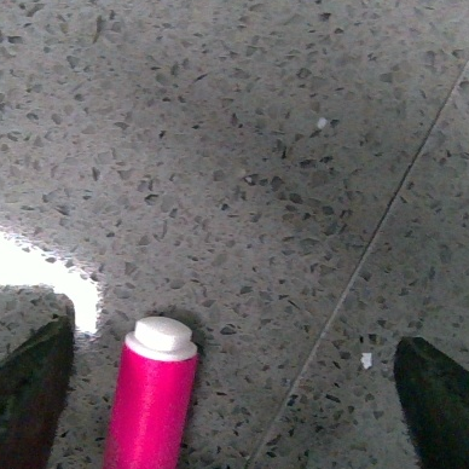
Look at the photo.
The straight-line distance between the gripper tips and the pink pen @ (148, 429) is 0.023 m.
